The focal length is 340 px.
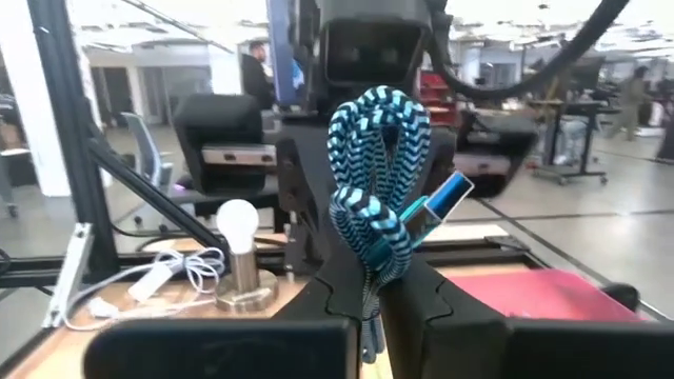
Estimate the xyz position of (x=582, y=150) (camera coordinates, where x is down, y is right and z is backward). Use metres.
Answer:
(-0.554, 3.198, -4.461)

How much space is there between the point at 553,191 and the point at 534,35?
2.233 metres

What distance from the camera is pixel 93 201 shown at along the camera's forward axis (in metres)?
0.527

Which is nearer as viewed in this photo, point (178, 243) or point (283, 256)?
point (283, 256)

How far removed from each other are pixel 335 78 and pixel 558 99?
4.970 m

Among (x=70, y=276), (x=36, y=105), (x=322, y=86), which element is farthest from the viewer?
(x=36, y=105)

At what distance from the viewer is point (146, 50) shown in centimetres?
407.8

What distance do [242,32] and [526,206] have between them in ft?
12.701

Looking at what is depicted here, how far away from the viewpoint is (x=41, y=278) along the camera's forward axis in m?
0.562

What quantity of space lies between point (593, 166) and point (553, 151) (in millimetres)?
764

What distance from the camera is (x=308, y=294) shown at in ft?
0.222

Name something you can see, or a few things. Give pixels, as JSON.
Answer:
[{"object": "bundled teal braided USB cable", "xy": [378, 190]}]

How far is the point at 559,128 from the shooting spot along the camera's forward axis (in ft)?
14.655

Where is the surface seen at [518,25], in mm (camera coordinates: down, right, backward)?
(-2255, 2438, -4615)

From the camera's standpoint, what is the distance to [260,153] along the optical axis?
184mm

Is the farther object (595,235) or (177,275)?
(595,235)

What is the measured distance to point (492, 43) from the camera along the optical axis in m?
4.657

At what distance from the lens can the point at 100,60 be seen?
12.989 ft
